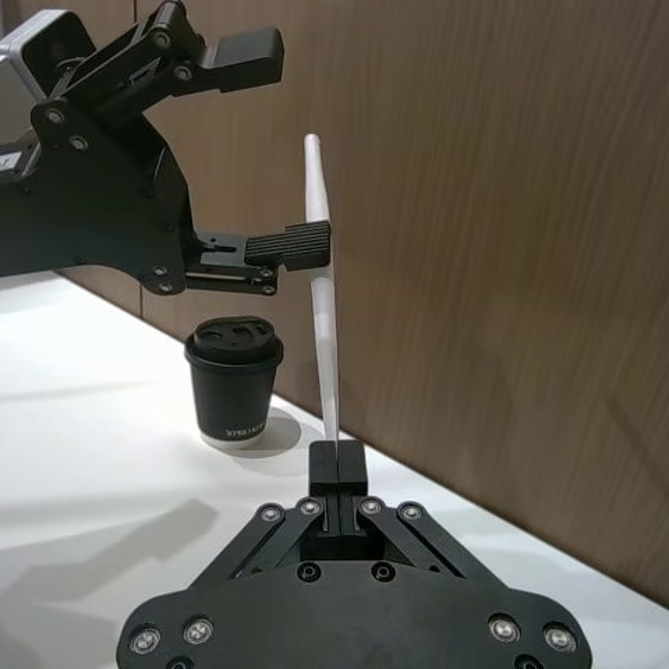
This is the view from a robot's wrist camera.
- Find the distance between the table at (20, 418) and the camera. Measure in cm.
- 52.0cm
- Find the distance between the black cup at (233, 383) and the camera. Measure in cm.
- 46.6cm
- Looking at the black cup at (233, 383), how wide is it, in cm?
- 7.3cm
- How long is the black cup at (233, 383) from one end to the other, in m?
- 0.113m
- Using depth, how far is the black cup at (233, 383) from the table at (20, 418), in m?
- 0.221m
